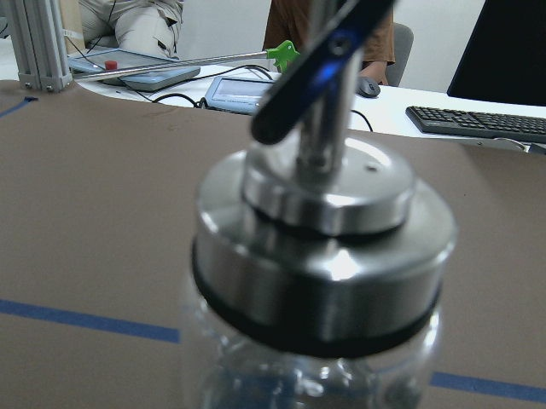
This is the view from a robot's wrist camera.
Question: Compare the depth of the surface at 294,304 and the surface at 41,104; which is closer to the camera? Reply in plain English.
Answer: That's the surface at 294,304.

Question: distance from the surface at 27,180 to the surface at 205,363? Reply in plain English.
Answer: My estimate is 35.3 cm.

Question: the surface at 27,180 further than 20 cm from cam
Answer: Yes.

